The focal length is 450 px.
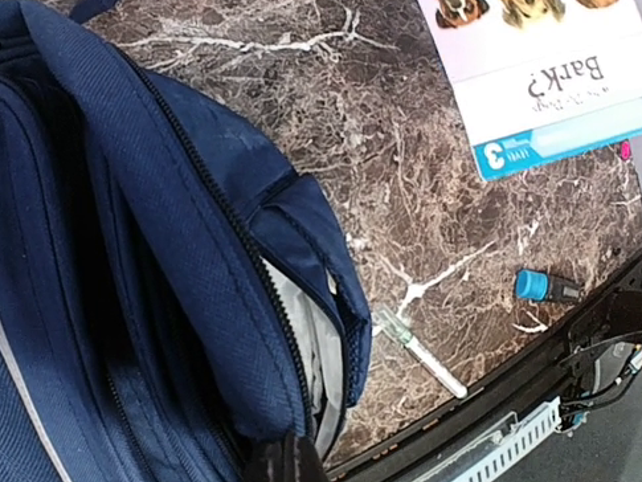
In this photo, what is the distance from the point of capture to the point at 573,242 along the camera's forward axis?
0.460 meters

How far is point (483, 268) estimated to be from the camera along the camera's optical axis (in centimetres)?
40.3

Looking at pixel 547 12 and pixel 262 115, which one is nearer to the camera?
pixel 547 12

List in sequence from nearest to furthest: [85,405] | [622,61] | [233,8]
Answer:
[85,405] → [622,61] → [233,8]

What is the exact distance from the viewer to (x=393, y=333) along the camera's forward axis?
0.358 meters

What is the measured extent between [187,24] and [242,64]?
52 millimetres

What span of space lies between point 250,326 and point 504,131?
0.226m

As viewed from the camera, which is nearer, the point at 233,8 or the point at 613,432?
the point at 233,8

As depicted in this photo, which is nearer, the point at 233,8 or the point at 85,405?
the point at 85,405

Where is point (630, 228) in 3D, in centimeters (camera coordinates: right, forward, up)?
(41.8, 51.6, 1.1)

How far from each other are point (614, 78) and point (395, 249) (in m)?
0.212

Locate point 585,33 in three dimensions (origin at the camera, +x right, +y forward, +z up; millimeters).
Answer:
(177, 242, 131)

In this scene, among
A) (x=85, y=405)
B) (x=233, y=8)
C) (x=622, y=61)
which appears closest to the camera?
(x=85, y=405)

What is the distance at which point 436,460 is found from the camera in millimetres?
386

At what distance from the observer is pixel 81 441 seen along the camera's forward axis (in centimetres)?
15.3

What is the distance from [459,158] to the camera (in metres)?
0.392

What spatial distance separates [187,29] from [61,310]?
9.21 inches

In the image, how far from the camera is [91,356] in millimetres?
150

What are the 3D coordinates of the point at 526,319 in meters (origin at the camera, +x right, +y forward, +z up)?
(0.210, 0.428, -0.081)

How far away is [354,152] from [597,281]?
1.174 feet

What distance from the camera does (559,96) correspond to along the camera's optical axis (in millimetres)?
251

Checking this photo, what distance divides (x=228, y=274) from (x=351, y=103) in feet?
0.912

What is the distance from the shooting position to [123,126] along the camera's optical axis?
104mm
